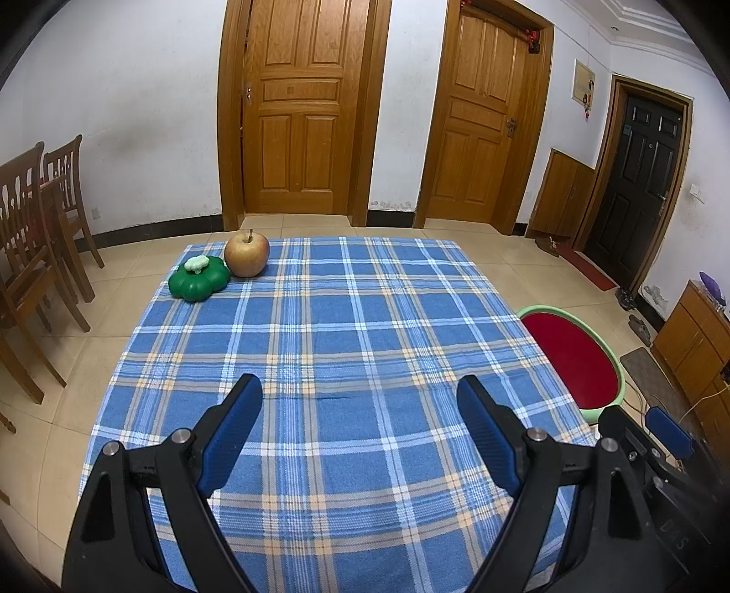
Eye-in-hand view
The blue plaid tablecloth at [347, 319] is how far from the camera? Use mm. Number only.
346
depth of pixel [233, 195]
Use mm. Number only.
1625
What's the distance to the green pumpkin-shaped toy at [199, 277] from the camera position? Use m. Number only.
0.344
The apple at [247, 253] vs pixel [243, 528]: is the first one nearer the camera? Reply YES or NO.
NO
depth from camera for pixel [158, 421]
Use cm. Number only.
19.8
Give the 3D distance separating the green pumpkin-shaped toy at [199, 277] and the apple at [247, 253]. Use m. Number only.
0.077
